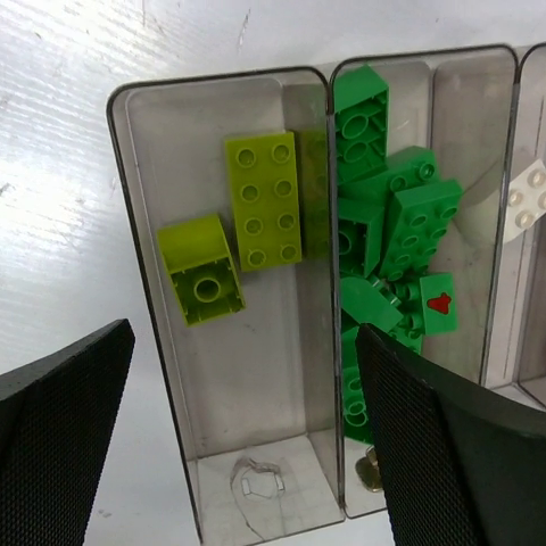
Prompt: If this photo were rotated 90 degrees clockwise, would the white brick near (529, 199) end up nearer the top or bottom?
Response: bottom

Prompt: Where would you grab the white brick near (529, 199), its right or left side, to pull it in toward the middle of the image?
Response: left

